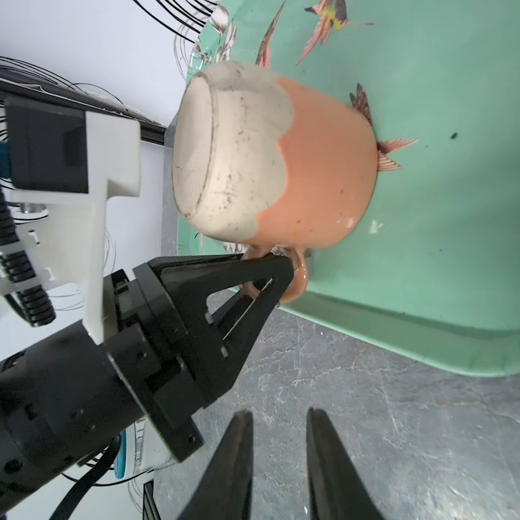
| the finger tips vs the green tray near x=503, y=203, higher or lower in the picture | lower |
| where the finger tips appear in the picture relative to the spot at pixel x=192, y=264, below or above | below |
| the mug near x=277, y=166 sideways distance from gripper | 0.2cm left |
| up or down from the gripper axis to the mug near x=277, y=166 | up |
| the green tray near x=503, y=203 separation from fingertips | 11.8cm |
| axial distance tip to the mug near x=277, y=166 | 7.7cm |
